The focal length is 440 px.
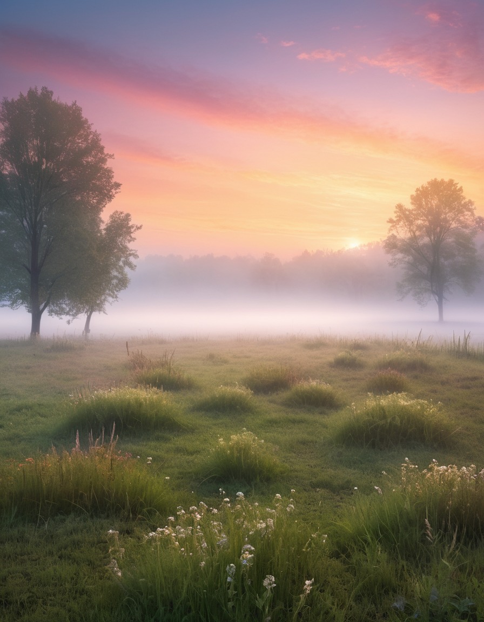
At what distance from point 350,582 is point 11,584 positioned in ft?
10.2

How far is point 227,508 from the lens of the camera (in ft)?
15.5

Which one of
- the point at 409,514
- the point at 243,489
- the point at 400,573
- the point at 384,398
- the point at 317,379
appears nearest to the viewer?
the point at 400,573

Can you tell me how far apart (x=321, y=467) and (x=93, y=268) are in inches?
929

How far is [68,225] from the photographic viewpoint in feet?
89.2

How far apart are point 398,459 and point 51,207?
25.8m

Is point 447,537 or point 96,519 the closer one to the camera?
point 447,537

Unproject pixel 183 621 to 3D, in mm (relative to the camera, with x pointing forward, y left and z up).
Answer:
(3234, 426, -2278)

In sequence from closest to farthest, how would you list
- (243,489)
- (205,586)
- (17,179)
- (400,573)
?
(205,586), (400,573), (243,489), (17,179)

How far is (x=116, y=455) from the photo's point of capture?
6.82 metres

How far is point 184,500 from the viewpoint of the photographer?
616cm

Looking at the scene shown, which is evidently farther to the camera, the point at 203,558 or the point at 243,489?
the point at 243,489

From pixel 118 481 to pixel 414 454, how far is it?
18.2 feet

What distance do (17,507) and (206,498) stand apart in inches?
95.6

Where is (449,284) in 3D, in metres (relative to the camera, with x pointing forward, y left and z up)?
(51.44, -24.14, 3.05)

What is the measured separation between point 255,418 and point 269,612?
7648 mm

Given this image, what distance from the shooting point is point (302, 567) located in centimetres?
390

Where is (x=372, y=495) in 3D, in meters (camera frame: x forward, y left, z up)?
(5.74, -1.70, -2.41)

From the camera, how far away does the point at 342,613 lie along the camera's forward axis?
3.40 m

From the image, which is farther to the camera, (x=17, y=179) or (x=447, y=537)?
(x=17, y=179)

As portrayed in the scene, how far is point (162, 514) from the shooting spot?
561cm

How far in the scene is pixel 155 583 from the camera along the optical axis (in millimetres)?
3570

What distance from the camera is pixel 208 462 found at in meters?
7.41
